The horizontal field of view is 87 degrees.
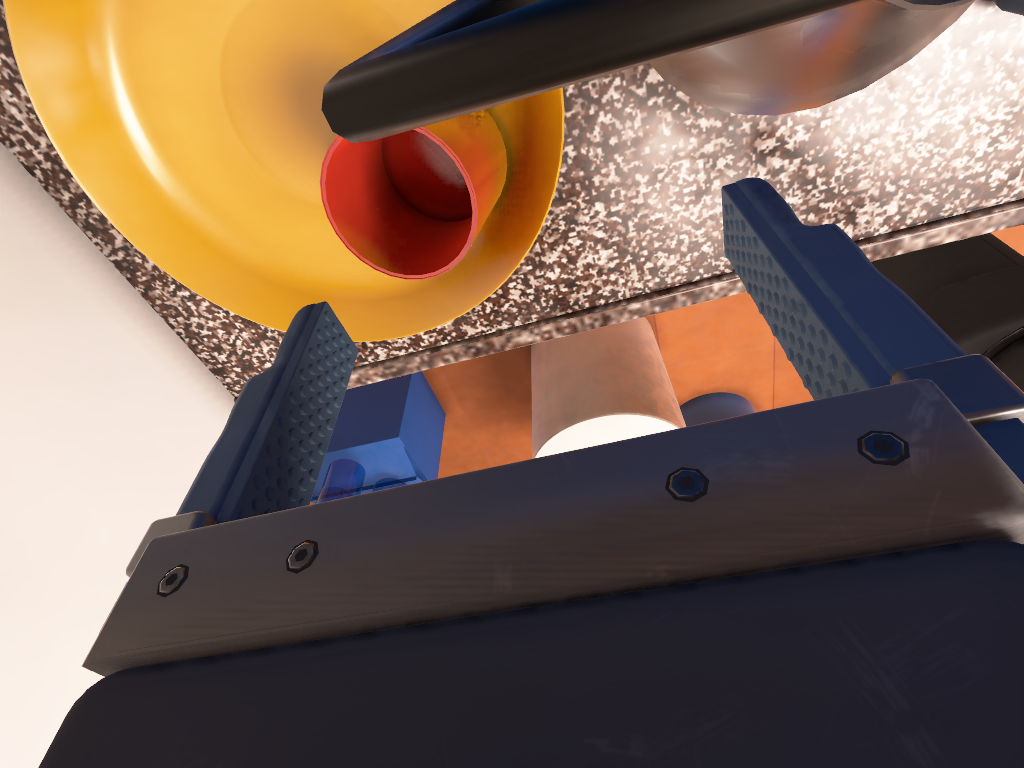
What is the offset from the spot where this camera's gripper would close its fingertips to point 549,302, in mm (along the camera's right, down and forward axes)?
(30, -40, 309)

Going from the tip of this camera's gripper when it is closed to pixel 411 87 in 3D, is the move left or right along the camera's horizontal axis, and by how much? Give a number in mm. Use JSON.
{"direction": "left", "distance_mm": 24}

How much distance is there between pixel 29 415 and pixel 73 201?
165 millimetres

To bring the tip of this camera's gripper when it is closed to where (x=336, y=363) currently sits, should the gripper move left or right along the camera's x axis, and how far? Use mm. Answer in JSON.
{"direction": "left", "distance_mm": 52}

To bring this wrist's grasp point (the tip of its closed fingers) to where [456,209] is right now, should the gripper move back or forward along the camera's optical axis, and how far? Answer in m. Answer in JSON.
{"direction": "forward", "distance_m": 0.229}

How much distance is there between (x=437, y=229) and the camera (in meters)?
0.376

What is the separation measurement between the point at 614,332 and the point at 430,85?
4.393ft

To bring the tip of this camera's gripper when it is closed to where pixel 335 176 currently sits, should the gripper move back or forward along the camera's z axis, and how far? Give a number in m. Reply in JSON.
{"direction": "forward", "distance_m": 0.154}

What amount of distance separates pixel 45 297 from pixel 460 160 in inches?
12.73

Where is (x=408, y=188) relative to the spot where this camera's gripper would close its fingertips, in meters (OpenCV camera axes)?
(-0.075, -0.107, 0.226)

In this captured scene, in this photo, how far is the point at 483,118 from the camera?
0.328 metres

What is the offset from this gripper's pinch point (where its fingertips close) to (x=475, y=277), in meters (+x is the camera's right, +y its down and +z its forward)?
(-0.029, -0.048, 0.241)

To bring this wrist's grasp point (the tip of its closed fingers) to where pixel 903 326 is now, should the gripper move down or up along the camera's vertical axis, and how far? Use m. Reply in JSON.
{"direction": "down", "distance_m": 0.021}

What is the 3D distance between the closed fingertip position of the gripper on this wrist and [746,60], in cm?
12.9

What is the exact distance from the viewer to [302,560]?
2.79 inches

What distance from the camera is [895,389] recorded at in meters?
0.063

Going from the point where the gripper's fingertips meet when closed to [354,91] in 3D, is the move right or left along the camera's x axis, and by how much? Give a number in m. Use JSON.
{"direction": "left", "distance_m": 0.037}

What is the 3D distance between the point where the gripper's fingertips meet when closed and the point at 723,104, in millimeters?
142

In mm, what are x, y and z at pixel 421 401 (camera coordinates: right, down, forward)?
(-281, 54, 1668)

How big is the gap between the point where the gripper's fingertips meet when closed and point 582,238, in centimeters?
28.7
